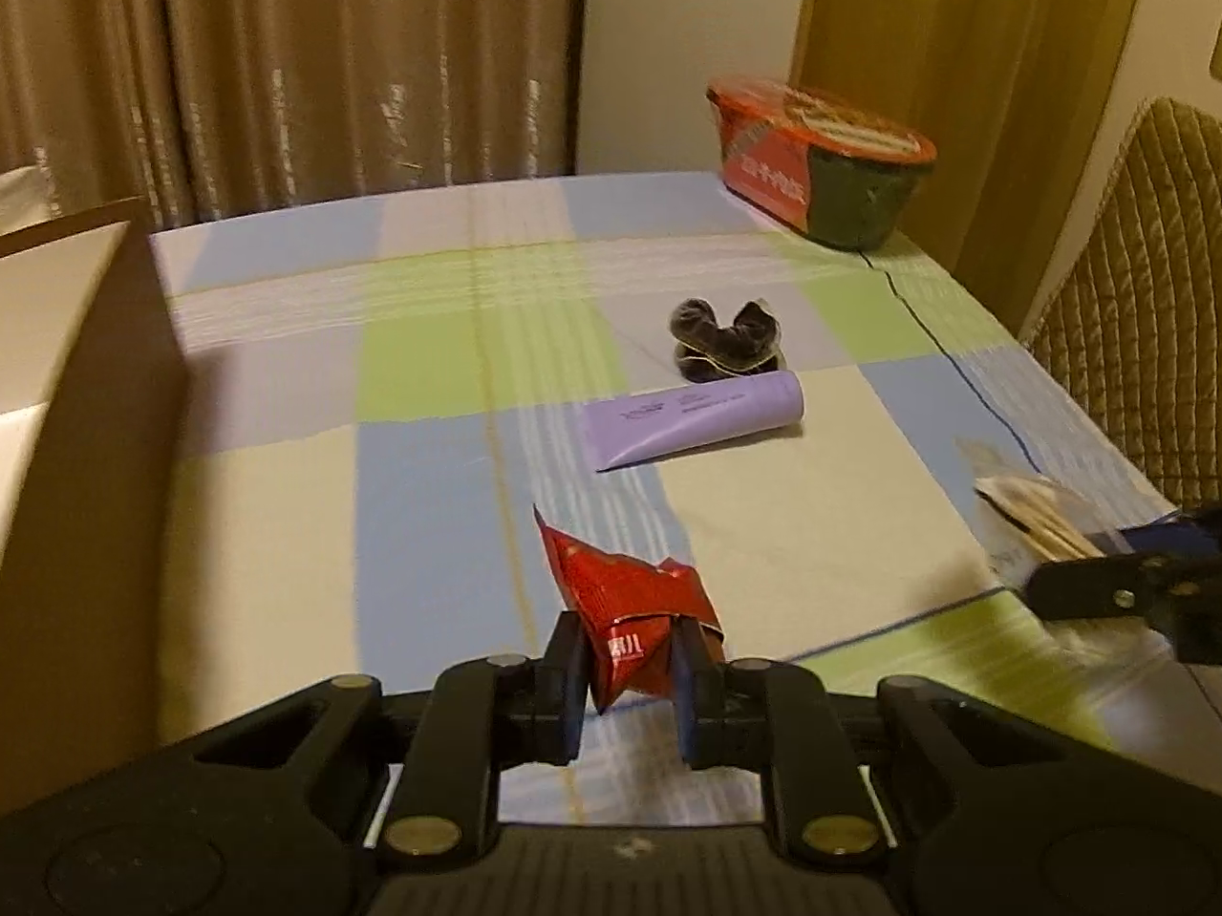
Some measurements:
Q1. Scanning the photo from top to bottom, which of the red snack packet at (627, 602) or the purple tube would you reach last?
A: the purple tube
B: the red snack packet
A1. B: the red snack packet

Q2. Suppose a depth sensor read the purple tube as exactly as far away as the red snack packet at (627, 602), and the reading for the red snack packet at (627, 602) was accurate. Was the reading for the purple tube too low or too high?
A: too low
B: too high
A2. A: too low

